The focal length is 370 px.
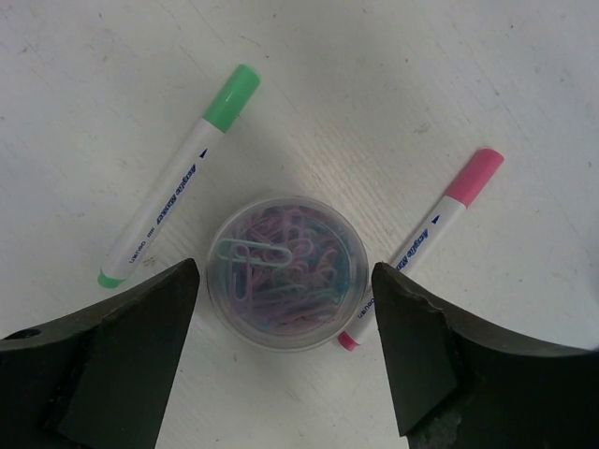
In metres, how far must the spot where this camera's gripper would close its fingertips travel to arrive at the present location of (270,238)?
0.019

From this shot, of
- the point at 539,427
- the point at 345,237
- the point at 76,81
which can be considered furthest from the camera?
the point at 76,81

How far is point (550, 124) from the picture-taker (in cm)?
18.5

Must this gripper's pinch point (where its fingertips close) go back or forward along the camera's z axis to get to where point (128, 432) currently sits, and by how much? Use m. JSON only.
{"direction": "back", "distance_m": 0.058}

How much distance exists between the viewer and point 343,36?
0.566ft

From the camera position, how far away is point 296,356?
0.637 ft

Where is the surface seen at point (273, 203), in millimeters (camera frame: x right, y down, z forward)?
(-10, -10, 137)

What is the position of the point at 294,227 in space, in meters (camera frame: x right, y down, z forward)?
(-0.002, -0.001, 0.138)

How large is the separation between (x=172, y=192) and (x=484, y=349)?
0.482 ft

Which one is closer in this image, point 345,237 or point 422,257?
point 345,237

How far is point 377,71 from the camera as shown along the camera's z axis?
0.176 meters

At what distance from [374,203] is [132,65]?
5.21 inches

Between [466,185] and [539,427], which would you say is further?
[466,185]

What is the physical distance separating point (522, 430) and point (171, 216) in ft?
0.530

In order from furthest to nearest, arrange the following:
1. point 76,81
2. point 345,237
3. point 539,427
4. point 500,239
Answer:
point 500,239
point 76,81
point 345,237
point 539,427

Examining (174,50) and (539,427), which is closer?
(539,427)

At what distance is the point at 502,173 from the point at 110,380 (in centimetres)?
19.1

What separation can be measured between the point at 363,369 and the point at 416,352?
4.35 inches

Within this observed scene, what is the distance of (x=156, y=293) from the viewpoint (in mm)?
108

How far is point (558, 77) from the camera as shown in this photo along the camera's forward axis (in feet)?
0.597

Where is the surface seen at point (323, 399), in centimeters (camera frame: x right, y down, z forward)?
(1.3, 9.2, 19.9)

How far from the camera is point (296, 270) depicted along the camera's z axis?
0.455ft

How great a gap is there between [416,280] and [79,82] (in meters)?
0.190

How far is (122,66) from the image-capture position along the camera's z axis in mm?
168

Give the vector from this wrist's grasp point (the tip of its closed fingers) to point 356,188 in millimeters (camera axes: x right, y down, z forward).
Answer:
(34, -37, 34)

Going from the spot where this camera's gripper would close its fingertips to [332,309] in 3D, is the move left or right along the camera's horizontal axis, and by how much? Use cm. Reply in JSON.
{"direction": "right", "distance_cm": 1.9}

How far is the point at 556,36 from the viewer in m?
0.179
